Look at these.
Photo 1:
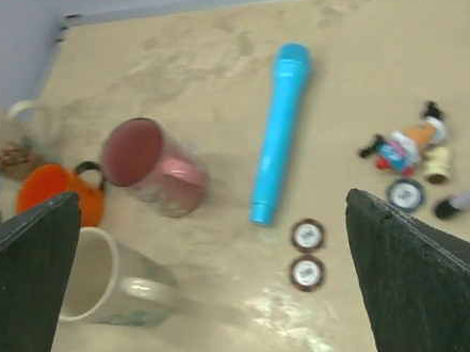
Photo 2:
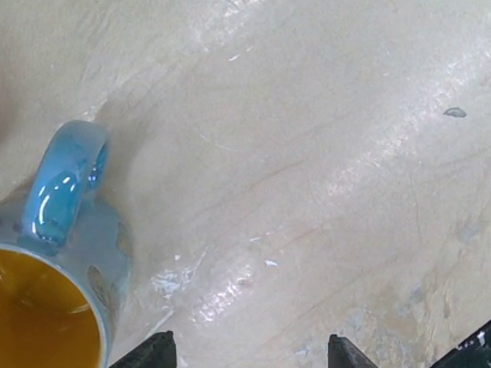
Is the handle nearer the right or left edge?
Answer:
Left
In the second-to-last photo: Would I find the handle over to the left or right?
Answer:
Left
